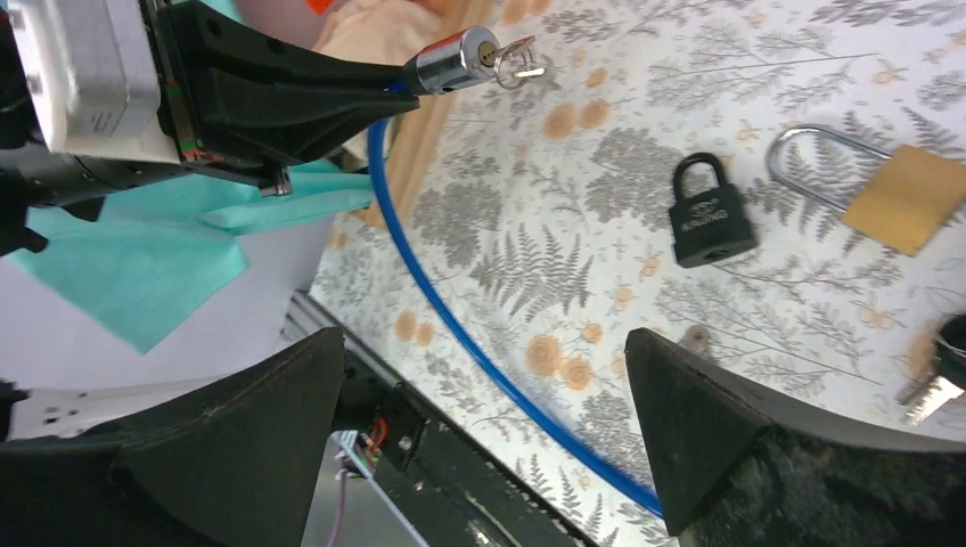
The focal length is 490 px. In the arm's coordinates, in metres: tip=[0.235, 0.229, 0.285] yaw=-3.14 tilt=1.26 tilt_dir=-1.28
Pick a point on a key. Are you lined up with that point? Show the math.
Key: pixel (936, 386)
Spot straight below the gripper: (755, 381)
Offset right in the image ~ 0.095 m
Offset up in the image ~ -0.007 m
Image right, in the arm's axes = (cos(yaw), sin(yaw)) = (cos(-3.14), sin(-3.14)) = (-1.000, -0.002)
Image up, in the arm's axes = (-sin(yaw), cos(yaw)) = (0.002, -1.000)
Move = offset right * image right + offset up * image up = 0.095 * (-1.000, -0.002) + (-0.007) * (0.002, -1.000) = (-0.095, 0.007) m
Goal = tip + move = (0.235, 0.229) + (-0.095, 0.007) = (0.140, 0.236) m
Distance to move = sqrt((-0.095)**2 + 0.007**2) = 0.095 m
Lined up (within 0.02 m)? 0.095 >= 0.02, so no
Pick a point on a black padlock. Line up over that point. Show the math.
Black padlock: pixel (709, 222)
Spot straight below the gripper: (755, 381)
Offset right in the image ~ -0.008 m
Offset up in the image ~ 0.114 m
Image right, in the arm's axes = (cos(yaw), sin(yaw)) = (cos(-3.14), sin(-3.14)) = (-1.000, -0.002)
Image up, in the arm's axes = (-sin(yaw), cos(yaw)) = (0.002, -1.000)
Move = offset right * image right + offset up * image up = -0.008 * (-1.000, -0.002) + 0.114 * (0.002, -1.000) = (0.008, -0.114) m
Goal = tip + move = (0.235, 0.229) + (0.008, -0.114) = (0.243, 0.115) m
Distance to move = sqrt(0.008**2 + (-0.114)**2) = 0.114 m
Already lined up (within 0.02 m)? 0.114 >= 0.02, so no
